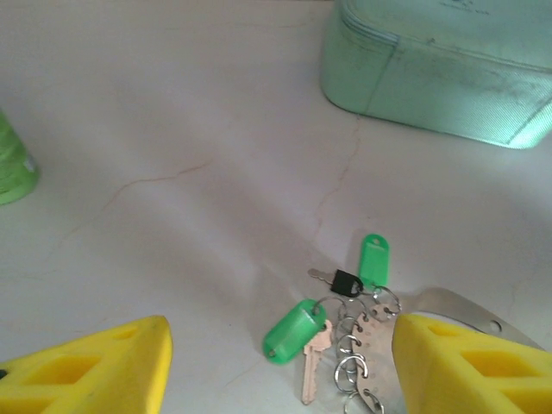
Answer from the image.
Q: Give three numbers, x, y, z, in mm: the position of the green key tag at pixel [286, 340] relative to the camera, with axes x forward, y left, z up.
A: (213, -6, -84)
Q: What move, in mm along the camera axes (x forward, y left, z up), would bring the gripper's fingertips exactly to the green cylinder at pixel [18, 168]?
A: (141, 182, 61)
